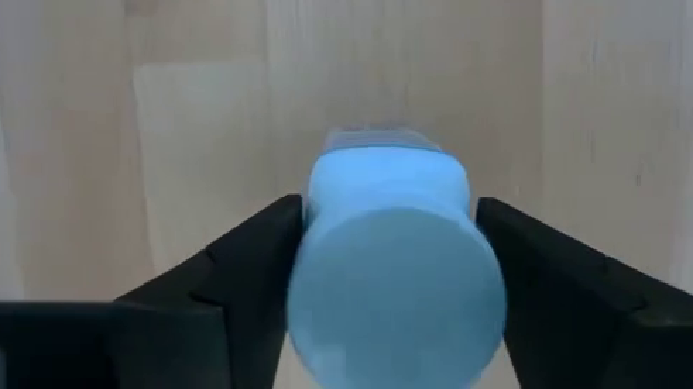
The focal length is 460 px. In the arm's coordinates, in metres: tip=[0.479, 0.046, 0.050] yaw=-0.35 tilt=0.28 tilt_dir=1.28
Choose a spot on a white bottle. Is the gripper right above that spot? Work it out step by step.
White bottle: at (391, 262)
Spot straight below the gripper: (392, 219)
Offset right in the image ≈ -0.002 m
Offset up in the image ≈ 0.000 m
Image right, in the arm's axes = (cos(yaw), sin(yaw)) = (cos(-0.35), sin(-0.35)) = (0.939, -0.343)
Image up, in the arm's axes = (-sin(yaw), cos(yaw)) = (0.343, 0.939)
Move = offset right · image right + offset up · image up = -0.002 · (0.939, -0.343) + 0.000 · (0.343, 0.939) = (-0.002, 0.001) m
Target = tip + move = (0.479, 0.046) + (-0.002, 0.001) = (0.477, 0.047) m
Length of the move = √((-0.002)² + 0.001²) = 0.002 m
Lined up (within 0.02 m)? 0.002 < 0.02, so yes
